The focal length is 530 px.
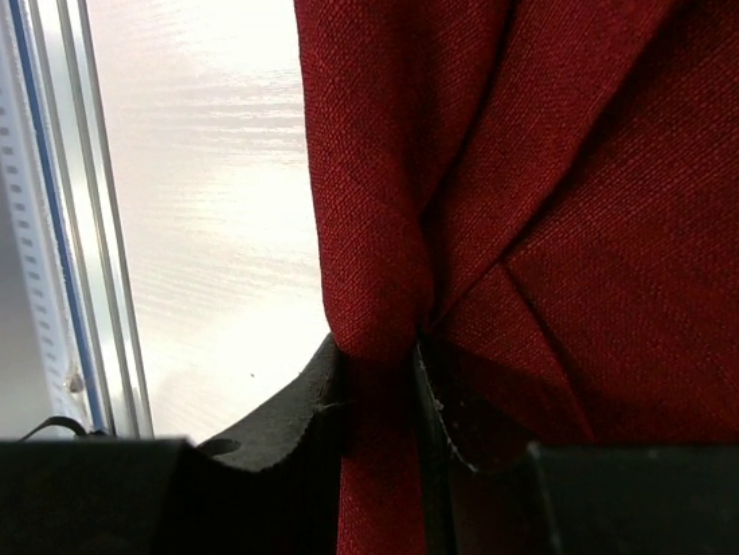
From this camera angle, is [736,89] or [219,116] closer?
[736,89]

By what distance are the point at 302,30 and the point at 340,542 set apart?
0.429 feet

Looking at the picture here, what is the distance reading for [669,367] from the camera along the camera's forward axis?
0.362 feet

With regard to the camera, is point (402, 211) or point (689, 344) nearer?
point (689, 344)

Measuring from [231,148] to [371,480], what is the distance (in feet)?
0.402

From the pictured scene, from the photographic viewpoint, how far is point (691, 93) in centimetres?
9.7

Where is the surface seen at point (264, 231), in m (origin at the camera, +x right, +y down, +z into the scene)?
(-0.038, -0.017, 0.188)

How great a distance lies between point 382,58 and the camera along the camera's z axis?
0.389ft

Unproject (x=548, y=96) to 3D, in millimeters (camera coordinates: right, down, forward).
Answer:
(39, -39, 111)

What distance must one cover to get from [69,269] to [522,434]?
0.957ft

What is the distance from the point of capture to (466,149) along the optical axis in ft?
0.415

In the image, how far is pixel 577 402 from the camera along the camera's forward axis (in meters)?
0.121

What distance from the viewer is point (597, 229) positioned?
11.2 centimetres

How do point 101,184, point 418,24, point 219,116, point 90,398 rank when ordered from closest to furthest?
1. point 418,24
2. point 219,116
3. point 101,184
4. point 90,398

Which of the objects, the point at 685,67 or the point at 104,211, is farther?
the point at 104,211

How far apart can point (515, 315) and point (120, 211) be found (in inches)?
8.00

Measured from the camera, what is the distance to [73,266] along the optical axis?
29.4cm

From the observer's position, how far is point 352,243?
0.127m

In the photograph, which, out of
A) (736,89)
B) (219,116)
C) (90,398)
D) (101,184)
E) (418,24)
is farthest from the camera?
(90,398)

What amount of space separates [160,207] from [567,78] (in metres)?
0.179

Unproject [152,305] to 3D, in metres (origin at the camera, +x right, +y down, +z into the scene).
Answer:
(-0.104, 0.013, 0.254)

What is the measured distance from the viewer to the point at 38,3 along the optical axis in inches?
9.61
